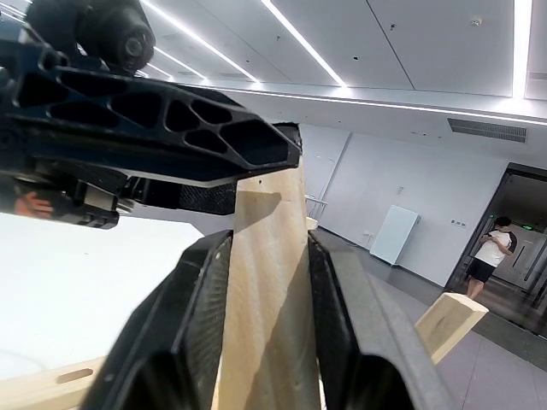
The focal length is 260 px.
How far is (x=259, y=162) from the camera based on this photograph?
94 millimetres

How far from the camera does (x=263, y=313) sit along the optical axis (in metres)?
0.088

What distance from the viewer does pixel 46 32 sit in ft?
0.351

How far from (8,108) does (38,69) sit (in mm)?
15

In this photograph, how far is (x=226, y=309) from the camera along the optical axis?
8.8 centimetres

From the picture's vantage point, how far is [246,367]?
0.086 m

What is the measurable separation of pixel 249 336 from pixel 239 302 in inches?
0.46

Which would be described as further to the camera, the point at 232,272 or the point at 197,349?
the point at 232,272

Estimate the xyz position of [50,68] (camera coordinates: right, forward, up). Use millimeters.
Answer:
(-69, 80, 47)

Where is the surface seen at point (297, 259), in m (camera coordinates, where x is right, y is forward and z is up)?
(0.009, 0.093, -0.014)

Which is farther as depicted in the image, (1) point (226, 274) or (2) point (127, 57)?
(2) point (127, 57)

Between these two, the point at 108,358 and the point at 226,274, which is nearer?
the point at 108,358

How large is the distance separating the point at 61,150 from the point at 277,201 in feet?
0.233

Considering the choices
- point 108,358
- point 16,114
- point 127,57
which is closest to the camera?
point 108,358

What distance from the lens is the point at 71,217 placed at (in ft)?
0.403

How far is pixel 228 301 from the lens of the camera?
0.306 ft

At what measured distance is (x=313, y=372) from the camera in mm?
83

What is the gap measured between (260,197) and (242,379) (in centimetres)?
6.4

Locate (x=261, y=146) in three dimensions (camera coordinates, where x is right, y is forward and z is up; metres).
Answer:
(-0.004, 0.096, 0.027)

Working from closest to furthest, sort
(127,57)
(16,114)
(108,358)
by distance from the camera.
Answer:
(108,358) < (16,114) < (127,57)

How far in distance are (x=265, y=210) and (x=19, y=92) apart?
0.275ft

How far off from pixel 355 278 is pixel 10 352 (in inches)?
13.80

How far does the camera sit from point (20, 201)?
0.347 ft
